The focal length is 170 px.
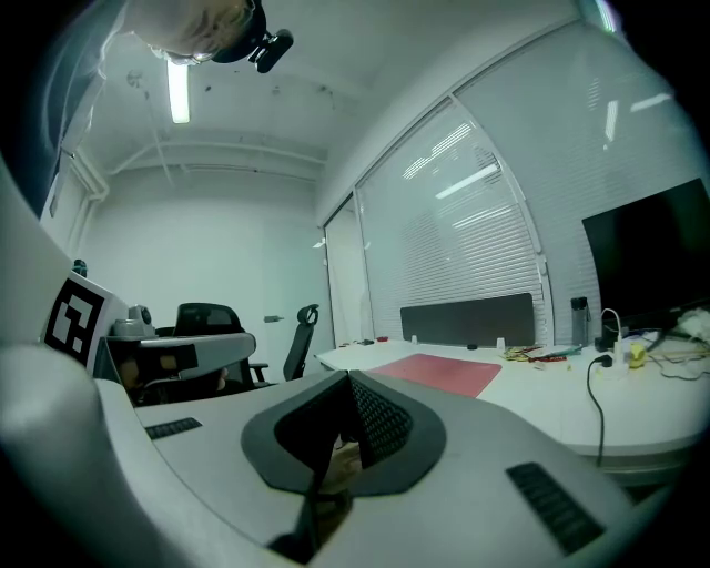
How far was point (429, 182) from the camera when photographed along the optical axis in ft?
3.218

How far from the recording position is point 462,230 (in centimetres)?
82.3

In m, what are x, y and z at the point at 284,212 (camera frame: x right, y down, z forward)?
(-0.983, -1.073, 2.234)

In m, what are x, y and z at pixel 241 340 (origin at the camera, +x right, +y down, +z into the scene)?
(-0.105, 0.052, 0.138)

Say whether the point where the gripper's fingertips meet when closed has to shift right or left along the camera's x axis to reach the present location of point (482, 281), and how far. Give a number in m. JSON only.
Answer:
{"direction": "right", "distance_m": 0.687}

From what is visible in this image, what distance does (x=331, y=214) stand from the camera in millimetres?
2219

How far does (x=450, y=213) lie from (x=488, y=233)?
26.7 cm

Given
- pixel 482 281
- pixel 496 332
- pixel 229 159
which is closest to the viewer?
pixel 496 332

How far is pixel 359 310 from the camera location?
2.287 m

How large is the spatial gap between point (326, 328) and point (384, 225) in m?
1.501

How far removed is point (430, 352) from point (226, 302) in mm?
2038

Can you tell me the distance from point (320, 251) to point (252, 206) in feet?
3.840

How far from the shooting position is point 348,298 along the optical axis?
2297mm

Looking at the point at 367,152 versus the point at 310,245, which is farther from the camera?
the point at 310,245

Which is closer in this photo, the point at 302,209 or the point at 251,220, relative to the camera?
the point at 251,220

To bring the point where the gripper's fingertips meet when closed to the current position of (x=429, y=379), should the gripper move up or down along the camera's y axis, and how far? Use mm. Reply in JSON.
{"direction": "down", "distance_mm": 285}

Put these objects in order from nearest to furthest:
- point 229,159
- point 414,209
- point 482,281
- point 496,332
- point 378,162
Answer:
1. point 496,332
2. point 482,281
3. point 414,209
4. point 378,162
5. point 229,159

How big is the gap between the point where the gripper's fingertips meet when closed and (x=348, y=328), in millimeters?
2299

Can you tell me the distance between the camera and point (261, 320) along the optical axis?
1.789 m

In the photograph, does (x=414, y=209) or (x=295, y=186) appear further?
(x=295, y=186)

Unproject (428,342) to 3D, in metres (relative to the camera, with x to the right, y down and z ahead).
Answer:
(0.491, 0.361, 0.972)

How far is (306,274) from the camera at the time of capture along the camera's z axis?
2.202m

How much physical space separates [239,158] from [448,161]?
9.480 ft

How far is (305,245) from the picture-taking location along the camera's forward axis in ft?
7.490

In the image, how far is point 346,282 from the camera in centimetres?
225.1

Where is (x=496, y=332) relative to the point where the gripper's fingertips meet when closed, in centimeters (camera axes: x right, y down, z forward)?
(70.3, 17.2, 52.9)

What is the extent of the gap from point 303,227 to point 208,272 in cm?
140.3
